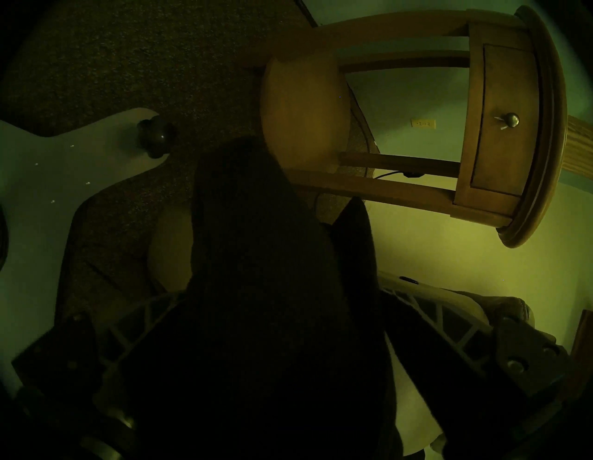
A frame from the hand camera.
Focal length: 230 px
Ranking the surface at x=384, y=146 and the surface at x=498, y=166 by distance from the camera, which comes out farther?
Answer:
surface at x=384, y=146
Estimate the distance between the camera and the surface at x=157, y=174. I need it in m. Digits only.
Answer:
0.445
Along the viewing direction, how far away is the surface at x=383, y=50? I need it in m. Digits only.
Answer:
0.679
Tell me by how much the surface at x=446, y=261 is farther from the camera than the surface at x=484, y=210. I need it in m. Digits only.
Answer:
0.740
